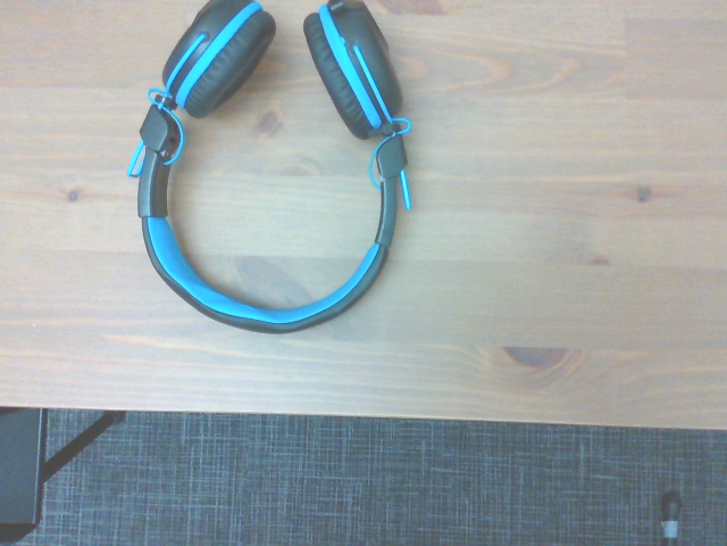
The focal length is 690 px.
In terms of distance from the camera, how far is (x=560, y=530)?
1.10 metres

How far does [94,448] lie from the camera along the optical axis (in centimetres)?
113.5

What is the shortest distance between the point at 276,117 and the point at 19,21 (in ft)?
0.52

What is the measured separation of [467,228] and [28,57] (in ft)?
0.89

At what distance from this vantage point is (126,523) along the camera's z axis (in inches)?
44.27

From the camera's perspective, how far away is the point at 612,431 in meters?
1.11

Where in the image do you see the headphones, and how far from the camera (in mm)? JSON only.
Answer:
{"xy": [273, 314], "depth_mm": 382}

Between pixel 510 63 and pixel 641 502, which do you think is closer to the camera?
pixel 510 63

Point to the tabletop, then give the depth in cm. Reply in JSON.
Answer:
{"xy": [545, 228], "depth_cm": 39.5}

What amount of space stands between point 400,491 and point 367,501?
2.17 inches

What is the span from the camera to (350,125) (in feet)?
1.25

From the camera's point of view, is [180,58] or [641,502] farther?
[641,502]

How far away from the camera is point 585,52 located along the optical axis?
406 millimetres

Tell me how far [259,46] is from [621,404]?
278mm

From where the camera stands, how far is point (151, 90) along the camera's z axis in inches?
15.35

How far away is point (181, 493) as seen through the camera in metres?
1.12

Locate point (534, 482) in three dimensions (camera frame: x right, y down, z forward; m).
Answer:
(0.272, 0.345, 1.109)

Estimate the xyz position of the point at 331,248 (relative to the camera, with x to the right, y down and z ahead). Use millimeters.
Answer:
(-19, -11, 395)
